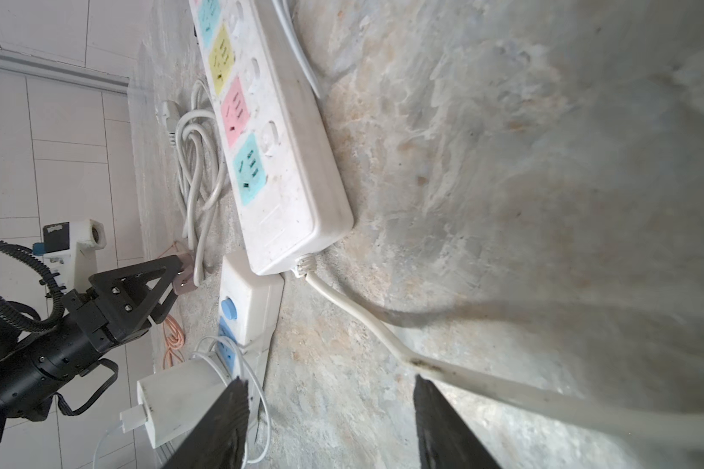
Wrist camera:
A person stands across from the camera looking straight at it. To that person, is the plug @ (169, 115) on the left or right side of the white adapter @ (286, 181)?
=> right
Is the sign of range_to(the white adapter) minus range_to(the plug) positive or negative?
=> negative
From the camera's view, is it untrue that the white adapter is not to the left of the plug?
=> no
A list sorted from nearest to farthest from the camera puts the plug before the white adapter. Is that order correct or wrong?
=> wrong
